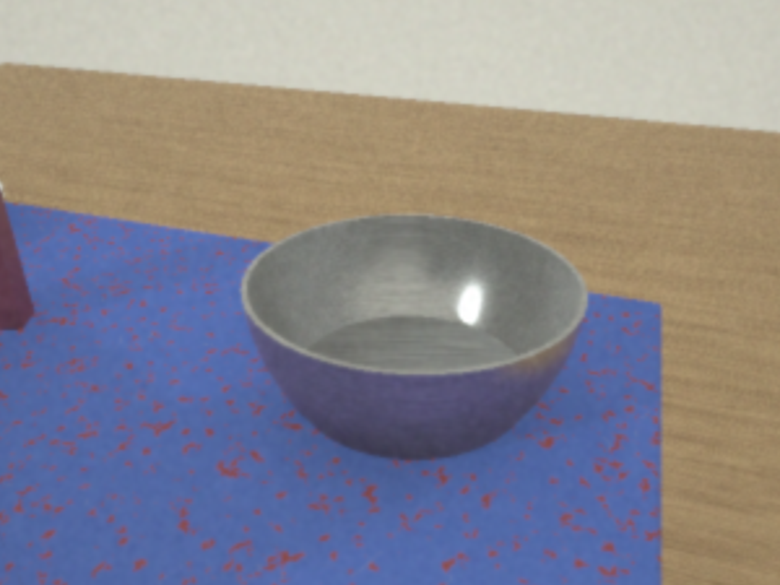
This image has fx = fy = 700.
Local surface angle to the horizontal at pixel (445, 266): 72 degrees
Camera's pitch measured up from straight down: 62 degrees
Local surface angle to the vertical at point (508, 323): 27 degrees
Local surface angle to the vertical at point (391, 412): 15 degrees
